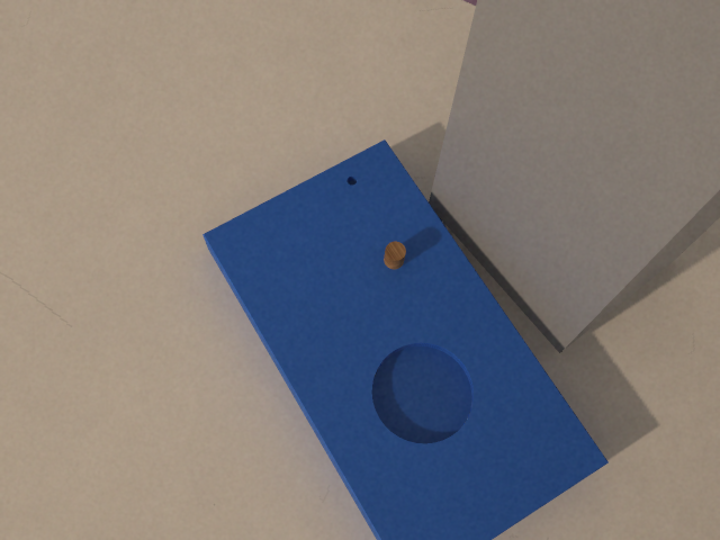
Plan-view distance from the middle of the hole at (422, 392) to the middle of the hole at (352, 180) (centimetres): 9.3 cm
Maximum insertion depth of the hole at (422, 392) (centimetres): 0.5 cm
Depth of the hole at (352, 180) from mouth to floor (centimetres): 0.4 cm
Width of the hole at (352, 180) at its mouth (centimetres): 0.4 cm
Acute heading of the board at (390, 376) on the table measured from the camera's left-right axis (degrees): 59°
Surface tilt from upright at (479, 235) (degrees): 0°
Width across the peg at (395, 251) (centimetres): 0.8 cm
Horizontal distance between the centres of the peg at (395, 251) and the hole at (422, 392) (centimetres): 5.5 cm
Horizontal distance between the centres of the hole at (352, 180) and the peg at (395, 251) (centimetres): 3.9 cm
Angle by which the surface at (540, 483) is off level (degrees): 0°
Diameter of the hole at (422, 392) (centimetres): 3.9 cm
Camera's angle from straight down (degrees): 21°
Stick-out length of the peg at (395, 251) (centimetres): 0.9 cm
